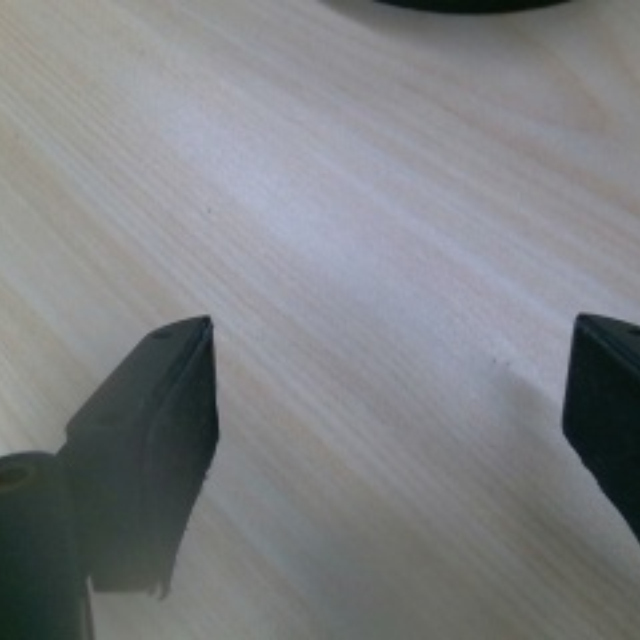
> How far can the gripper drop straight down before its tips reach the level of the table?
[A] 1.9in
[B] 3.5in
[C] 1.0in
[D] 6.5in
[C] 1.0in
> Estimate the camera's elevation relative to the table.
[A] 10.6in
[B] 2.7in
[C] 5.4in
[C] 5.4in
